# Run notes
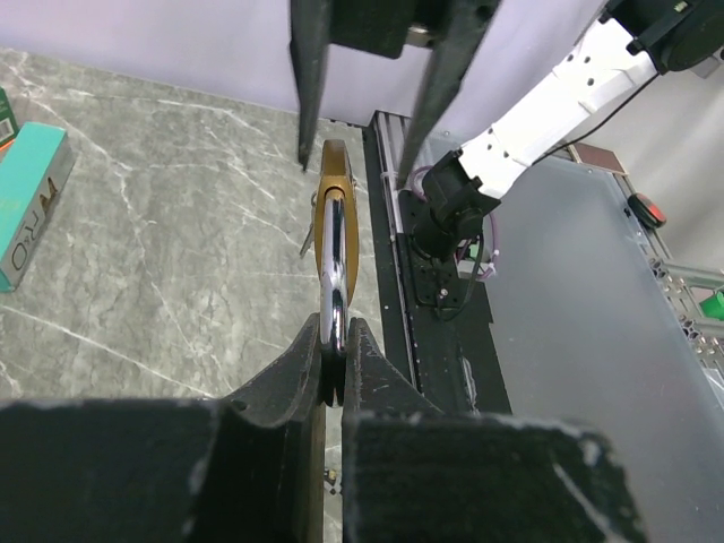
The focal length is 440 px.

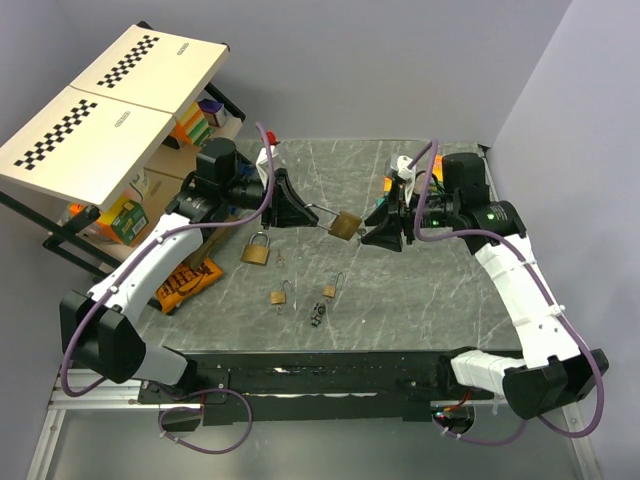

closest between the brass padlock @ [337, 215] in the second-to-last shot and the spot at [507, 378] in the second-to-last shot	The brass padlock @ [337, 215] in the second-to-last shot.
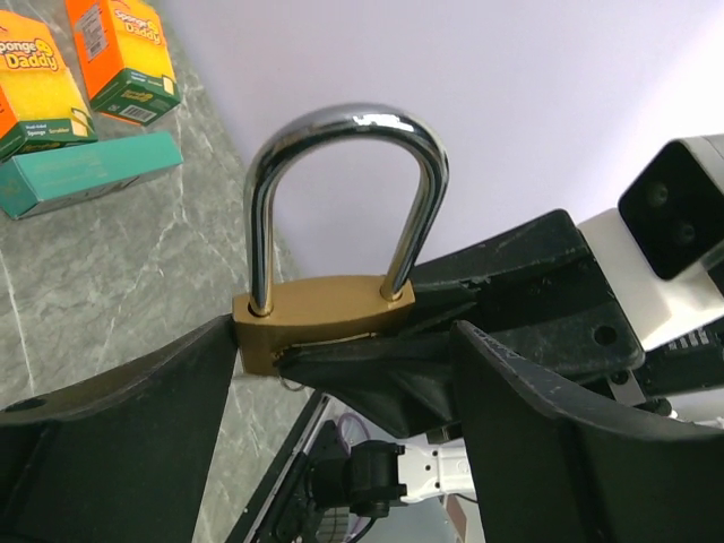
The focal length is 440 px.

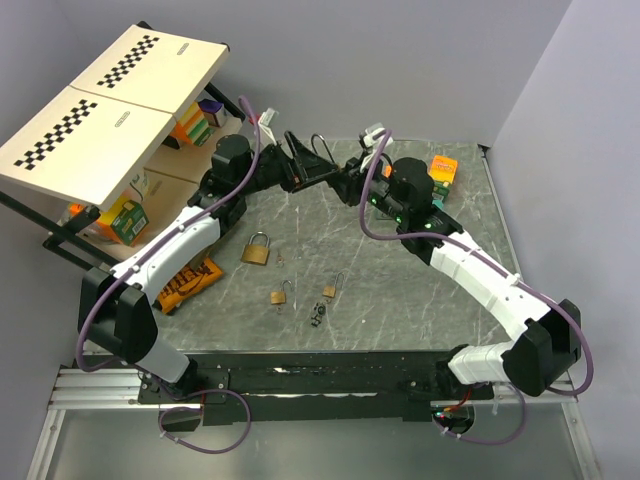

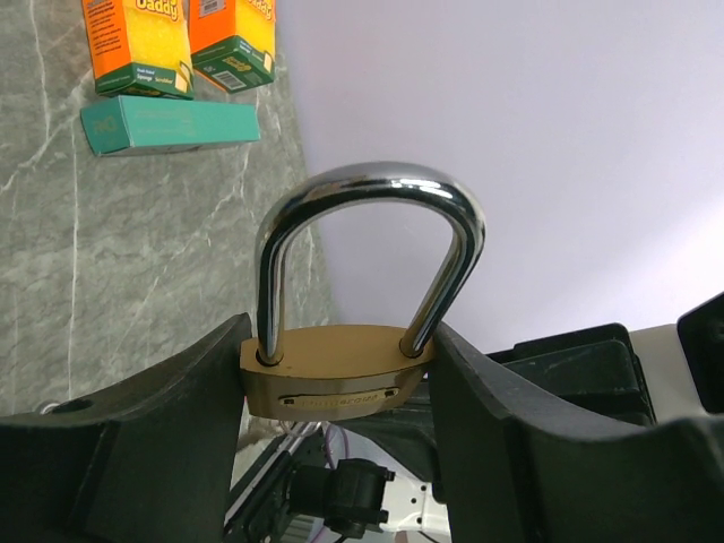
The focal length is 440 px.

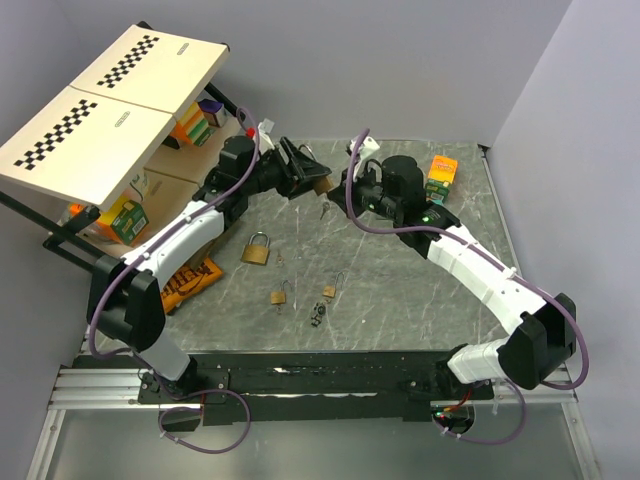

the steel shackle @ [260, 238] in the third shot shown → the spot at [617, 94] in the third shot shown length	62.7cm.
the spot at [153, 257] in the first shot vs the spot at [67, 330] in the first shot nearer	The spot at [67, 330] in the first shot.
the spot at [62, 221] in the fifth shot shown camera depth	34.8cm.
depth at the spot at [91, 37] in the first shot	62.9cm.
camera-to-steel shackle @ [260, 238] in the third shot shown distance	11.0cm.
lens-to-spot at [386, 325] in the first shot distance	54.7cm.
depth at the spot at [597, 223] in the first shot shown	82.0cm.
